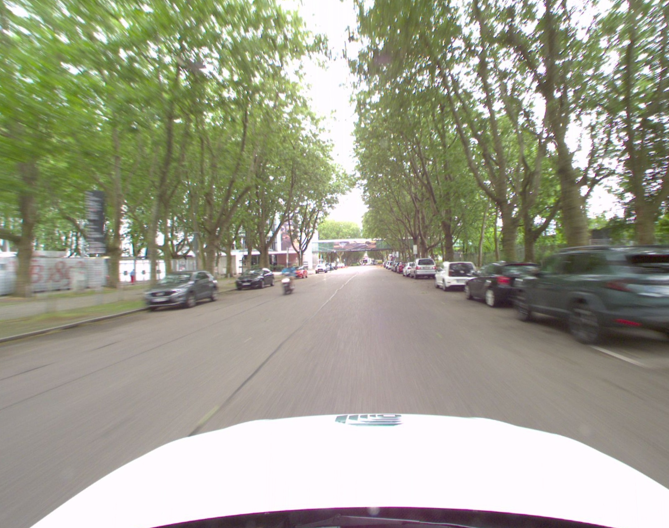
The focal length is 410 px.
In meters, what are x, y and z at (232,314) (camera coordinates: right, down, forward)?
(-3.19, 1.59, 13.23)

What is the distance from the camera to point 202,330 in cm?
1021

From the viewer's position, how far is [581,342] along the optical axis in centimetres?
671

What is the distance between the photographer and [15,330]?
12.3 m

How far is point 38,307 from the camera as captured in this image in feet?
61.5

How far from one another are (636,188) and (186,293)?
2221 centimetres

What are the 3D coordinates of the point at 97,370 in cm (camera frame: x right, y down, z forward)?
(-367, 165, 666)

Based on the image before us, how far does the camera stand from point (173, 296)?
16431mm

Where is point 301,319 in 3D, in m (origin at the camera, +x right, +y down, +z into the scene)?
(-0.81, 1.45, 10.81)

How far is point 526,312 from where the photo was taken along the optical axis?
9.17 meters

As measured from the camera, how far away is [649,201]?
19.6 meters

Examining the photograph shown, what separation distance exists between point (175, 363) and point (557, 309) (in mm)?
7078

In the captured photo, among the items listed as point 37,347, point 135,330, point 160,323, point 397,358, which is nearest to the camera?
point 397,358

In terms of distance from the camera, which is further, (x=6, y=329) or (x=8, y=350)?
(x=6, y=329)

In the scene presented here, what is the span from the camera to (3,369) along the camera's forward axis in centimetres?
741

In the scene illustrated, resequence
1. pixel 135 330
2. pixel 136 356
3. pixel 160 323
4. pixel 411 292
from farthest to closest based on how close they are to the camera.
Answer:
pixel 411 292, pixel 160 323, pixel 135 330, pixel 136 356

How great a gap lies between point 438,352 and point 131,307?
15197 millimetres

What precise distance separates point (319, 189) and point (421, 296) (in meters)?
35.5

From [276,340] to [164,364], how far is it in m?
2.16

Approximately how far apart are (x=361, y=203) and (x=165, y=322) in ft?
167

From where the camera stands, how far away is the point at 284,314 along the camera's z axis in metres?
12.3

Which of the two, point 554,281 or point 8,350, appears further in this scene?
point 8,350

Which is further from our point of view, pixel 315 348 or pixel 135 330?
pixel 135 330
